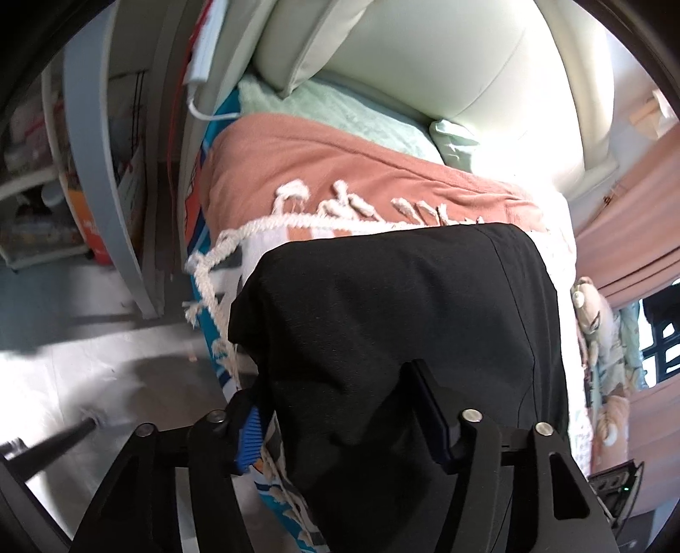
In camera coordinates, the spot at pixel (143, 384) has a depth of 38.4 cm.
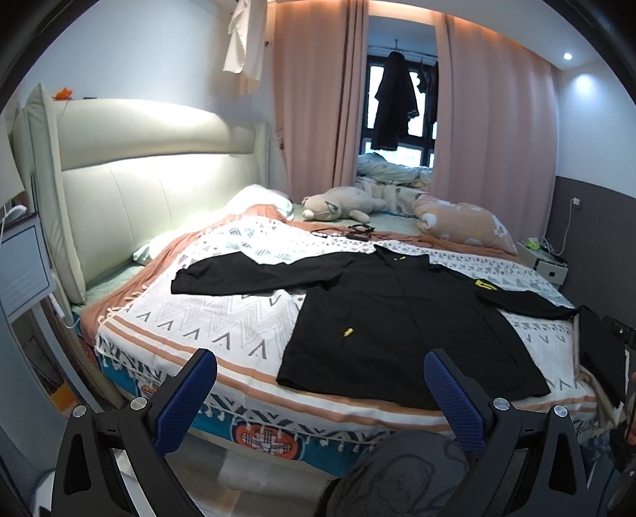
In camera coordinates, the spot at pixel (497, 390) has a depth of 31.9 cm.
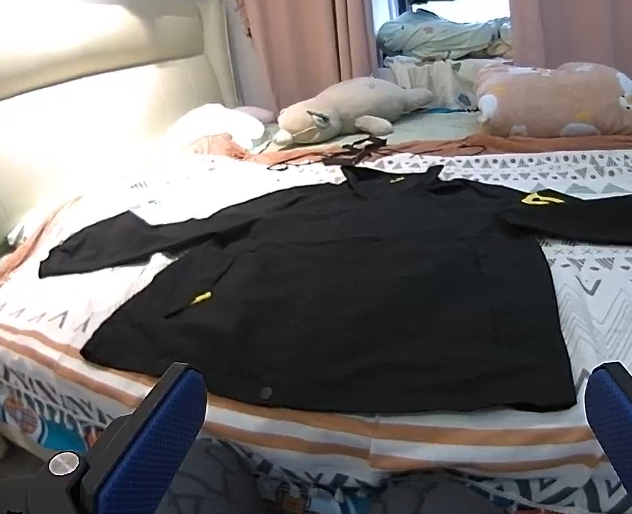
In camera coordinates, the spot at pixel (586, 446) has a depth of 30.6 cm.
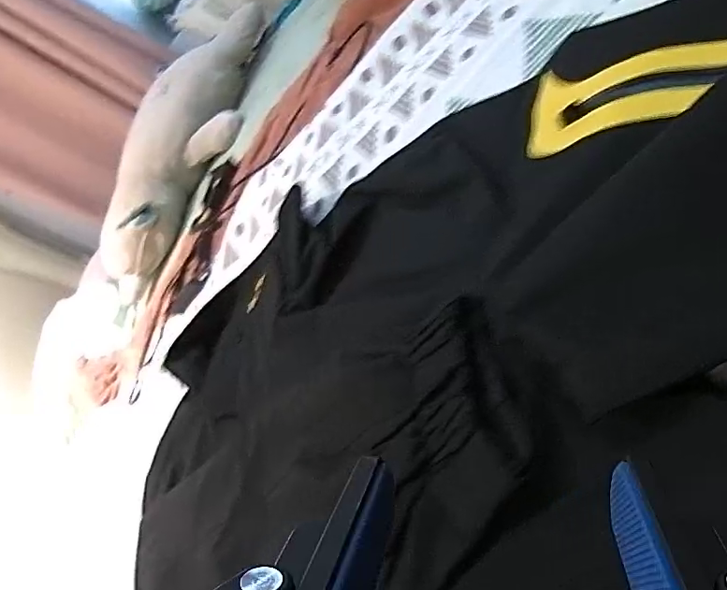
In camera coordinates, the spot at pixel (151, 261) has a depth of 105.2 cm.
